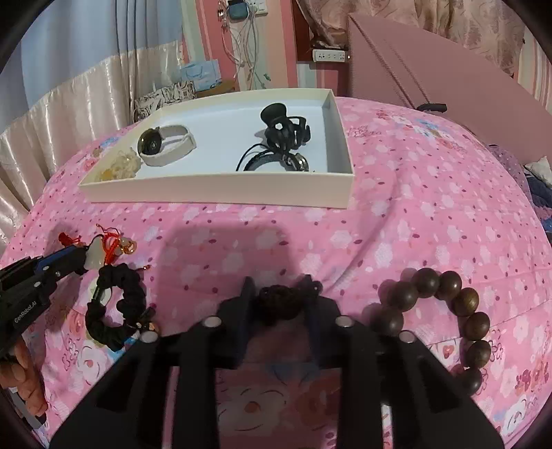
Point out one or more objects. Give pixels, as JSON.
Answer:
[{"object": "dark coiled necklace", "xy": [273, 161]}]

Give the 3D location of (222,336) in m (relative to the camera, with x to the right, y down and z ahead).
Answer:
(-0.020, 0.041, 0.071)

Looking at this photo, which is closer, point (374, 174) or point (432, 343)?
point (432, 343)

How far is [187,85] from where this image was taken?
58.2 centimetres

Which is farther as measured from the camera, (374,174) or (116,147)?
(116,147)

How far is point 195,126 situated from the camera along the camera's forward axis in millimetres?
299

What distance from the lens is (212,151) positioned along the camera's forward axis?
0.24m

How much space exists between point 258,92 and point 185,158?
0.17m

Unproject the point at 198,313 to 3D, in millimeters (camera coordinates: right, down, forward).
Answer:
(-47, 52, 116)

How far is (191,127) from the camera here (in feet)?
0.99

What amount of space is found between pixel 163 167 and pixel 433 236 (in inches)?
11.45

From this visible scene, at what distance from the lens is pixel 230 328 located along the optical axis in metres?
0.07

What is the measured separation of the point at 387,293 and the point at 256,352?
8.1 centimetres

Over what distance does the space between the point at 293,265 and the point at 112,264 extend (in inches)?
6.08

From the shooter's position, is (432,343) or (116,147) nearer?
(432,343)

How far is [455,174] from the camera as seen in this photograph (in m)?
0.17

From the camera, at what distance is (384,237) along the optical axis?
134 mm

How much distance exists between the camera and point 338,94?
846 mm
